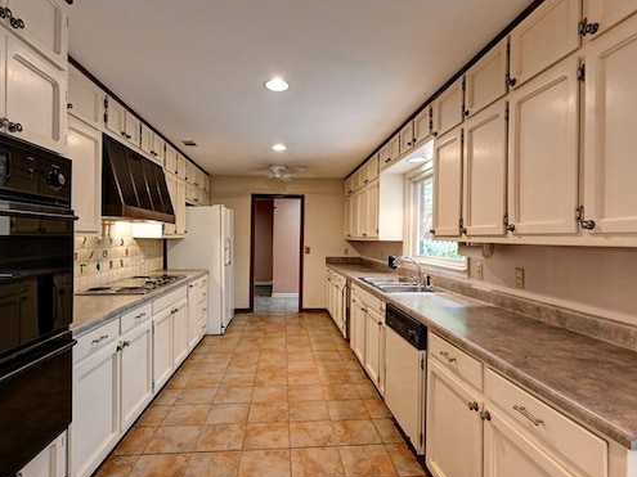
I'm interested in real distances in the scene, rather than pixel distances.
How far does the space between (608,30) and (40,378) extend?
2372 millimetres

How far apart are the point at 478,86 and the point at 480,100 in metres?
0.10

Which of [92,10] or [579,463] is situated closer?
[579,463]

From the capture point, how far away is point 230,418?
103 inches

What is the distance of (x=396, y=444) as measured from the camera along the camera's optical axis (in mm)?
2323

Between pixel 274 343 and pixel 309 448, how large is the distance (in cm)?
222

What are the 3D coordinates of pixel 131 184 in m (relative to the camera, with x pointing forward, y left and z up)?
(2.81, 1.47, 0.42)

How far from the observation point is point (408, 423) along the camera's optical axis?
2222mm

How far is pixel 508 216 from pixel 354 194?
373 centimetres

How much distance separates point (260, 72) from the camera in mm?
2280

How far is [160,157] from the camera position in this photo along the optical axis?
3.65m

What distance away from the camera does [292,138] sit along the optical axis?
148 inches

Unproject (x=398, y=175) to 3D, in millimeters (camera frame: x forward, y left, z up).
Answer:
(4092, -893, 707)

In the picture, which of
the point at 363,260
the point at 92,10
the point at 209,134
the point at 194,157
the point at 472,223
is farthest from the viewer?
the point at 363,260

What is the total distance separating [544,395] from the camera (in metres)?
1.09

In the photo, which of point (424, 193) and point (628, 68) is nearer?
point (628, 68)

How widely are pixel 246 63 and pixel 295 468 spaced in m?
2.39

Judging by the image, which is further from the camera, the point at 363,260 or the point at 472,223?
the point at 363,260

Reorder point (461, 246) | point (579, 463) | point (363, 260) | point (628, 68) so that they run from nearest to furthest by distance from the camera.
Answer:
point (579, 463), point (628, 68), point (461, 246), point (363, 260)

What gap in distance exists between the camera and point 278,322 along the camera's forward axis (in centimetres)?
554

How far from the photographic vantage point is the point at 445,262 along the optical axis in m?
3.24

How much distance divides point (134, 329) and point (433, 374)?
1.88 m

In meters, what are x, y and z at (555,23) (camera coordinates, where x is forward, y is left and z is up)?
(1.48, -0.94, 0.86)
